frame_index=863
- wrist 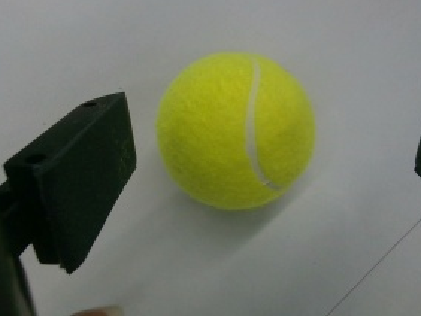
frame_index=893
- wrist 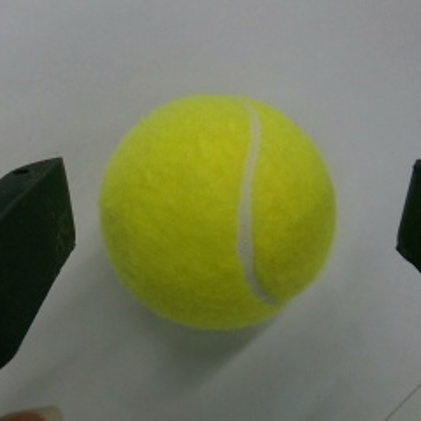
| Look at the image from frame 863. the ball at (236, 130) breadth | 6.0 cm. |
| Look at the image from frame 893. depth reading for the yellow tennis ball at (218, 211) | 8.0 cm. |
